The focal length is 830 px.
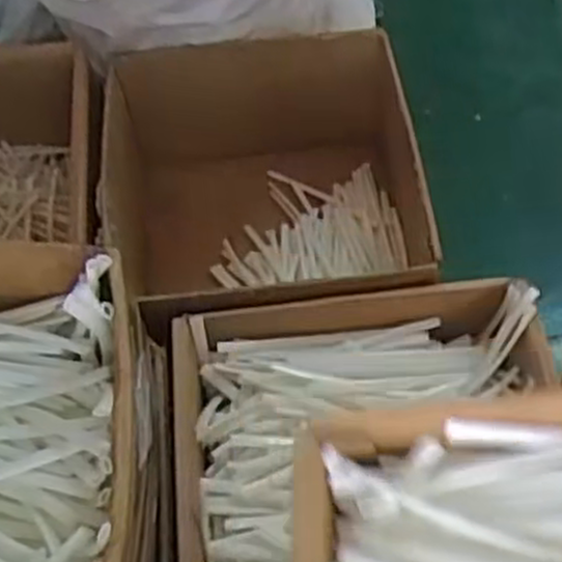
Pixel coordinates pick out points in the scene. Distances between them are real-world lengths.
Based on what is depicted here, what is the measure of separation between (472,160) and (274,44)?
1.491 feet

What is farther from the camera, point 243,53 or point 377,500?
point 243,53

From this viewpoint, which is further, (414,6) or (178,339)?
(414,6)

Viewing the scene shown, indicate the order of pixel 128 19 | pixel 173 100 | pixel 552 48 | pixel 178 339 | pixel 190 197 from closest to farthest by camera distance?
pixel 178 339 < pixel 128 19 < pixel 173 100 < pixel 190 197 < pixel 552 48

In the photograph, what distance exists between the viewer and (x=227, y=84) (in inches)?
40.03

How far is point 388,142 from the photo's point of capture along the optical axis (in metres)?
1.083

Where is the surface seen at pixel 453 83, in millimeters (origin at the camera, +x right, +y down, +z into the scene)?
(297, -337, 1427)

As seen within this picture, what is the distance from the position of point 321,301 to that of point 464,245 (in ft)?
1.696

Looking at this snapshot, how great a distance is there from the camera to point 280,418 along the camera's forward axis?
0.724 metres

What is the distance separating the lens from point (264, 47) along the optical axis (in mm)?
963

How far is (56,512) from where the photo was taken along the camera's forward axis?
0.551m

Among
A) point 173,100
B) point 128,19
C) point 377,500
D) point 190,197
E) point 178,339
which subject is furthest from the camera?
point 190,197

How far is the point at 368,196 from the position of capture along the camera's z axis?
1008mm

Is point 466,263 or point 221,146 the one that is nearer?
point 221,146

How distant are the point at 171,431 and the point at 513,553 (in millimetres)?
368

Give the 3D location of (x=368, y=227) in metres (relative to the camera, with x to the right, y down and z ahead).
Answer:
(0.102, -0.061, 0.960)

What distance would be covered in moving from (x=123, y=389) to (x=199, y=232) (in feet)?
2.078

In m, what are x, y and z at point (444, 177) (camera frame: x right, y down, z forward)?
(0.248, -0.156, 1.248)

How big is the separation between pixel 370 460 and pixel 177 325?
0.331m

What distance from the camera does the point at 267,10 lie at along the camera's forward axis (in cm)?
96.7

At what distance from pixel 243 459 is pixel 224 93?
494mm

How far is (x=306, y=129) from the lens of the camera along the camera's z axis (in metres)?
1.073

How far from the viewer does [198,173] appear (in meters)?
1.125
